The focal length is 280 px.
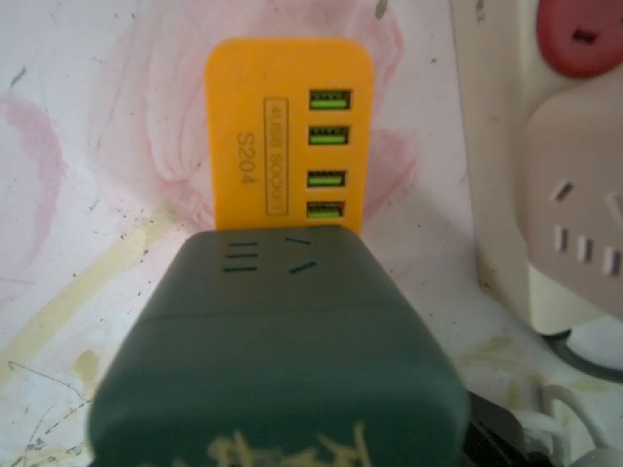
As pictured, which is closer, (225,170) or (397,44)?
(225,170)

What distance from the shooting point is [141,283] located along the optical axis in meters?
0.125

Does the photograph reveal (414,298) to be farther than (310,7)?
Yes

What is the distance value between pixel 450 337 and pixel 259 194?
136 mm

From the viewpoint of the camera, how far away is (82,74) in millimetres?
93

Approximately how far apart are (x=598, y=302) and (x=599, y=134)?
4.4 cm

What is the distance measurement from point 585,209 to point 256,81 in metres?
0.091

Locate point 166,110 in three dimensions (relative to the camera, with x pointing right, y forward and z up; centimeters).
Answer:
(-5.6, 10.2, 4.4)

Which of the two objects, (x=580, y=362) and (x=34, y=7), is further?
(x=580, y=362)

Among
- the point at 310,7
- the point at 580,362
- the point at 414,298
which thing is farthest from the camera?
the point at 580,362

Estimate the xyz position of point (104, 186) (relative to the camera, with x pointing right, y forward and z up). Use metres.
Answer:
(-0.085, 0.107, 0.018)

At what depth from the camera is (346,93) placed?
82 mm

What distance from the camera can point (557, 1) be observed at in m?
0.085

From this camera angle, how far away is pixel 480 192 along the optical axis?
0.424 feet

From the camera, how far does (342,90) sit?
81mm

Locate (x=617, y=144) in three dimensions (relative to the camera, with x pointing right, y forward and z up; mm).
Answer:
(67, 71, 19)

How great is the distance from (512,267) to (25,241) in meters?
0.205

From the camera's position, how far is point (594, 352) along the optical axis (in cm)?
18.7

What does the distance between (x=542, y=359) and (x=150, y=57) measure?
0.242 m

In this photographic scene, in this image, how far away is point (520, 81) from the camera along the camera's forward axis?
9.4cm

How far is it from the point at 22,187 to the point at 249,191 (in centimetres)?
10.0

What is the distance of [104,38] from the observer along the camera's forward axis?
0.090 metres

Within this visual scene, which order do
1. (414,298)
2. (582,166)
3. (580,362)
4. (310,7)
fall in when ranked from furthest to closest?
(580,362)
(414,298)
(310,7)
(582,166)
